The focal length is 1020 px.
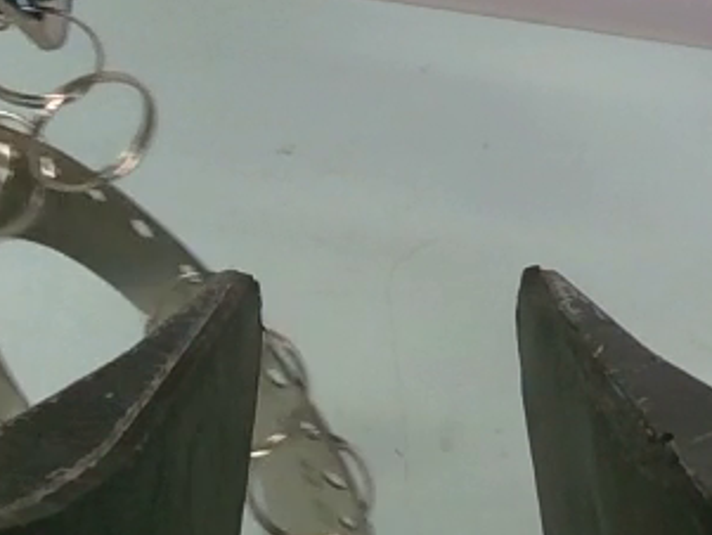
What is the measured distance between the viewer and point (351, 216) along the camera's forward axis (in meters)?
0.58

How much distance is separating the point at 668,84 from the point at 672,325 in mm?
228

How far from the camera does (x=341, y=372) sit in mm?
513

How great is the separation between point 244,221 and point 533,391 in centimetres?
44.4

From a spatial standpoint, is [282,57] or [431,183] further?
[282,57]

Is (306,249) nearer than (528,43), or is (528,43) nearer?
(306,249)

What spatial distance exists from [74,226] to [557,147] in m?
0.51

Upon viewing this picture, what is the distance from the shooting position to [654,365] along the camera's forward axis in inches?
4.13

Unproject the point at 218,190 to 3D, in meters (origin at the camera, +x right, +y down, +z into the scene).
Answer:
(-0.078, -0.045, 0.582)

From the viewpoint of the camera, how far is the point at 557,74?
0.70 meters

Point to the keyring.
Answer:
[95,181]

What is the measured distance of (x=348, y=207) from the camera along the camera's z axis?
0.59 meters

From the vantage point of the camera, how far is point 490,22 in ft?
2.40

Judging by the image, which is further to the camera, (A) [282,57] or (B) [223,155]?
(A) [282,57]

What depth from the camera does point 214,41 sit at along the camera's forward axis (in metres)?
0.67

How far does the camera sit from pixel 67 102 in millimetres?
594

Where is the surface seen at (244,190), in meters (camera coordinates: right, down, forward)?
(-0.063, -0.045, 0.585)
